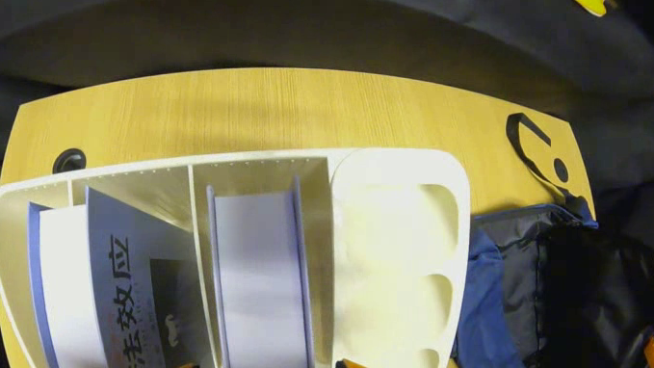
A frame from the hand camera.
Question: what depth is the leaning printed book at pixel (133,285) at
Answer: 117 millimetres

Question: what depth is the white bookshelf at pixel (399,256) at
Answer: 184 millimetres

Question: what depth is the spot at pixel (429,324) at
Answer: 192 millimetres

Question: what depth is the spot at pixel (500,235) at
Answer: 374 millimetres

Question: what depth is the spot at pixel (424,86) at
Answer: 454 millimetres

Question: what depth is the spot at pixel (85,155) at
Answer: 297 millimetres

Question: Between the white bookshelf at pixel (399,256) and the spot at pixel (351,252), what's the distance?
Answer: 35 millimetres

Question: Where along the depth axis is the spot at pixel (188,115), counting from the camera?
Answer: 344 millimetres

